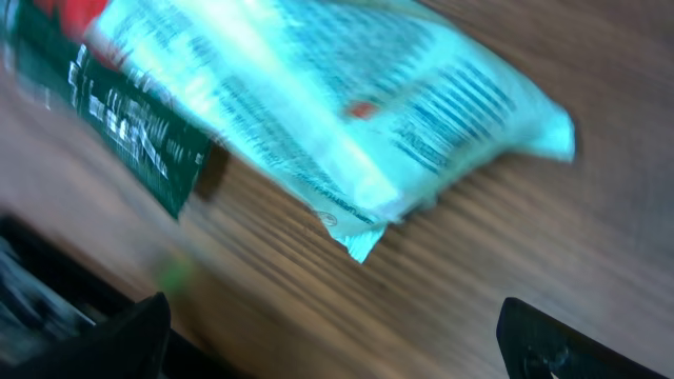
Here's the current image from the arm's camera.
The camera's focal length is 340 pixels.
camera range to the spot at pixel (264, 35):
8 cm
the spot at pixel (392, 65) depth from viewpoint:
8 cm
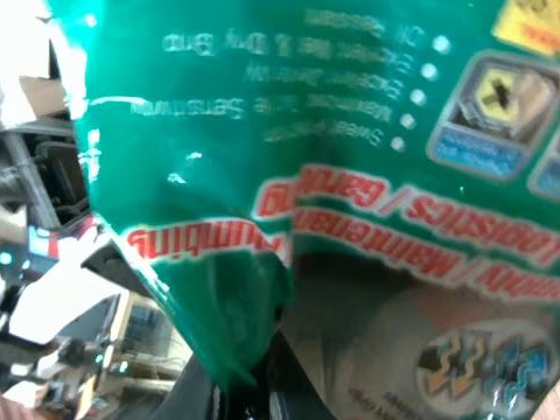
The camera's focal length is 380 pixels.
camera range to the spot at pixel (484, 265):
10 cm
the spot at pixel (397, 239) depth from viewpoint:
9 cm
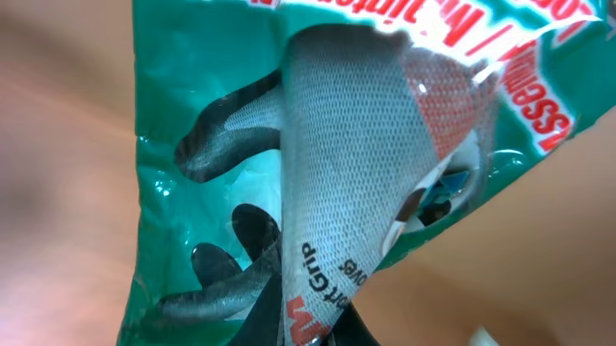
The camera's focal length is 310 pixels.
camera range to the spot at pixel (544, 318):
75 cm
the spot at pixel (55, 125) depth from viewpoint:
51 cm
